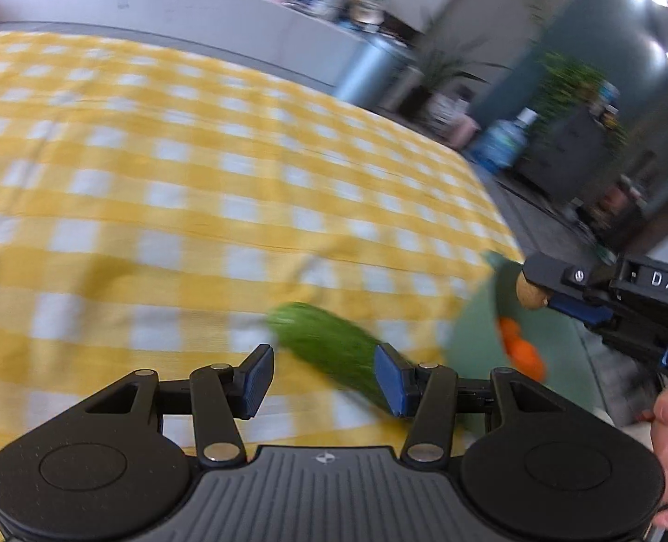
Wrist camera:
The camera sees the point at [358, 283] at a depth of 29.1 centimetres.
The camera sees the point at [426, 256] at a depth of 37.2 centimetres.
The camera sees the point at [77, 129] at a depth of 21.7 centimetres.
